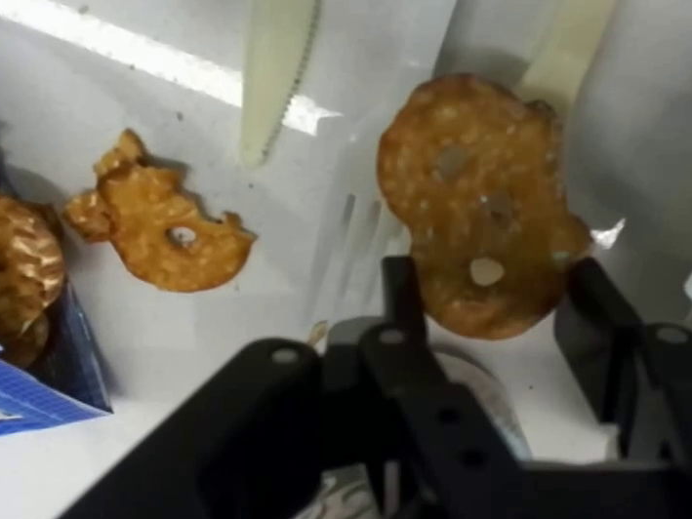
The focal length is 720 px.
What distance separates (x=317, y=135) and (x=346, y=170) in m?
0.012

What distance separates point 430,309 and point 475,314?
0.40 inches

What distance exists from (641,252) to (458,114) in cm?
6.8

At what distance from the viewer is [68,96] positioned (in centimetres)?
18.5

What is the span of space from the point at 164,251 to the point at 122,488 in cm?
10.8

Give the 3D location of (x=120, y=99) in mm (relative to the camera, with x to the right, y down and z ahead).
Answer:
(-58, -41, 184)

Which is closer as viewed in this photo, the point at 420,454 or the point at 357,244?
the point at 420,454

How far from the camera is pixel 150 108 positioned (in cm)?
18.5

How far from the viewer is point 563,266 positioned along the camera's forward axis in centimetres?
16.0

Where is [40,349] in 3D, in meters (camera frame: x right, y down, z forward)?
(-0.085, 0.025, 0.202)

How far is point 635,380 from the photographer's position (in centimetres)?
12.9

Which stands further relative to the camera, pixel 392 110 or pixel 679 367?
pixel 392 110

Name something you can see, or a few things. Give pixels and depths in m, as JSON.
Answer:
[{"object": "pretzel crisp", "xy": [467, 177], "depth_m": 0.156}]

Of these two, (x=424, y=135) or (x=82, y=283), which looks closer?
(x=424, y=135)

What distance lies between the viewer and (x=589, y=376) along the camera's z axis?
6.06 inches

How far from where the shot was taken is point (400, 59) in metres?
0.171

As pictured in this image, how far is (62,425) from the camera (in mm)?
216

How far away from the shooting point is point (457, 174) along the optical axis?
0.157m
